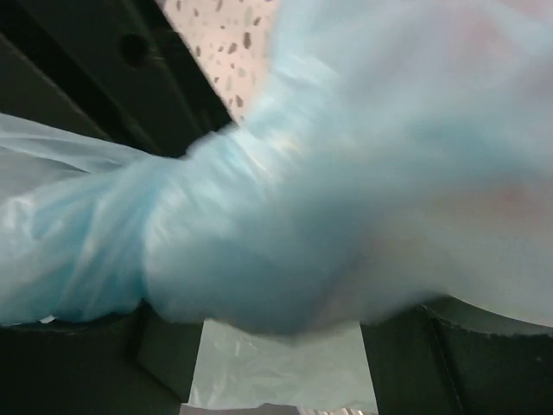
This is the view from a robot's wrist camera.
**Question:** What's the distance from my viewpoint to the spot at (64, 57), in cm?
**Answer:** Approximately 8.1 centimetres

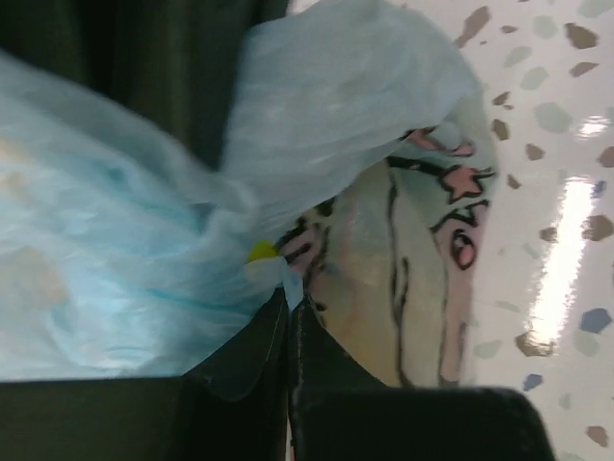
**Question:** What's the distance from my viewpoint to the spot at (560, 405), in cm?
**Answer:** Approximately 20.9 centimetres

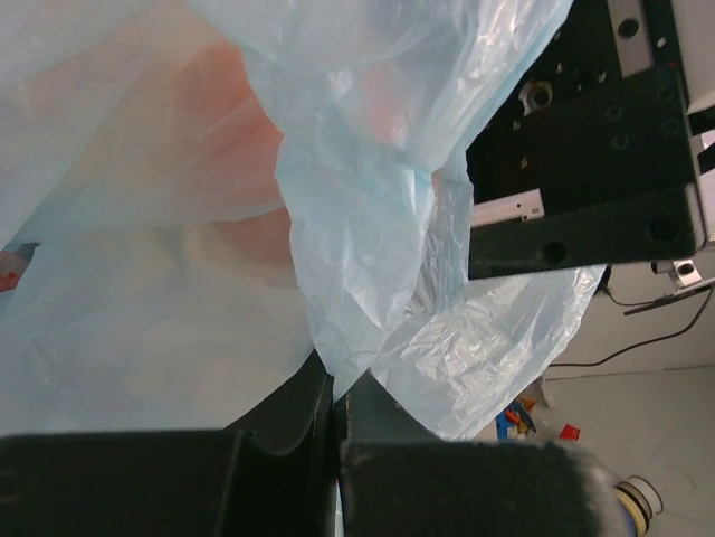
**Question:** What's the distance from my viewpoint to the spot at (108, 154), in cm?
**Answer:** Approximately 22.1 centimetres

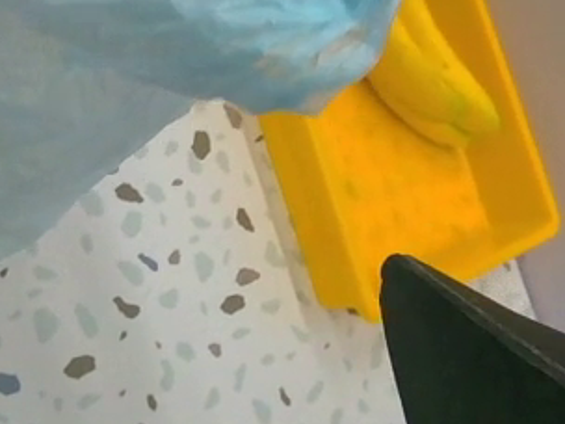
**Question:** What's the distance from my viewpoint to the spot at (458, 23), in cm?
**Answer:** Approximately 65.5 centimetres

